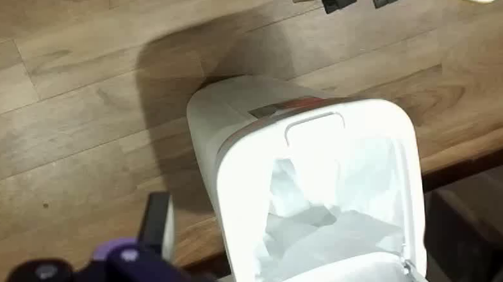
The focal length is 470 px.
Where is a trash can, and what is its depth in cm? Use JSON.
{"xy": [292, 246], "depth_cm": 92.9}
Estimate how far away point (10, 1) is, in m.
1.066
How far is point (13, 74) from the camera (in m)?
1.117
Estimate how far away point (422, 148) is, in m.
1.406
